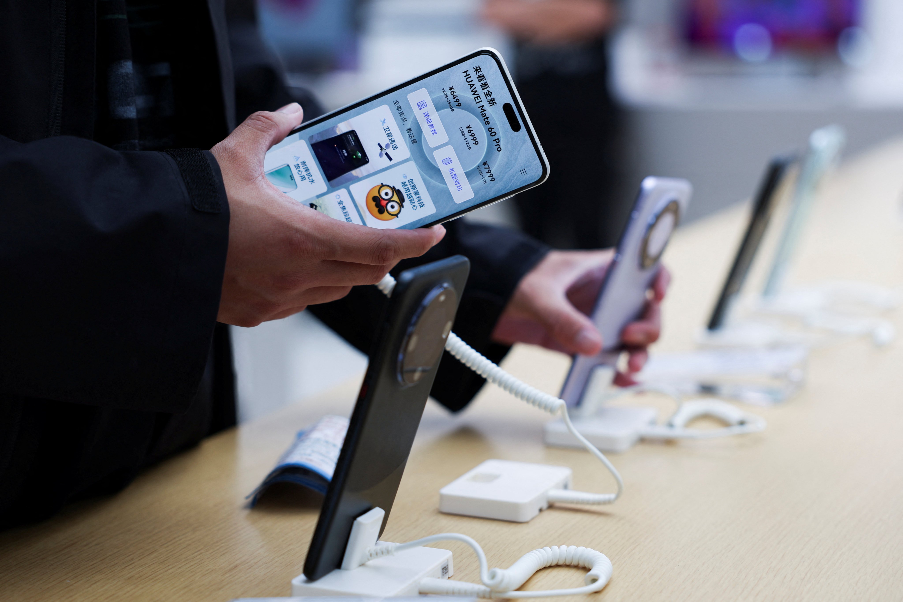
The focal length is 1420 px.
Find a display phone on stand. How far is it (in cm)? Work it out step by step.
Position in the image: (388, 404)
Edge pixels: (318, 578), (448, 258)
Size in the image = sqrt((448 - 318)^2 + (578 - 258)^2) = 345 px
Actual size: about 15.4 cm
Depth = focal length * actual size / size in the image = 1420 * 15.4 / 345 = 63.4 cm
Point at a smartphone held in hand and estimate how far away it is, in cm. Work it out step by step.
Position in the image: (415, 149)
Edge pixels: (272, 181), (529, 122)
Size in the image = sqrt((529 - 272)^2 + (181 - 122)^2) = 264 px
Actual size: about 13.4 cm
Depth = focal length * actual size / size in the image = 1420 * 13.4 / 264 = 72.1 cm
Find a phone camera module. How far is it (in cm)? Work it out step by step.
Position in the image: (427, 334)
Edge pixels: (405, 383), (449, 284)
Size in the image = sqrt((449 - 405)^2 + (383 - 284)^2) = 108 px
Actual size: about 4.8 cm
Depth = focal length * actual size / size in the image = 1420 * 4.8 / 108 = 63.1 cm
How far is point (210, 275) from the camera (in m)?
0.646
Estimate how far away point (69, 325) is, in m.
0.630
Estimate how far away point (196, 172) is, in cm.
64.8
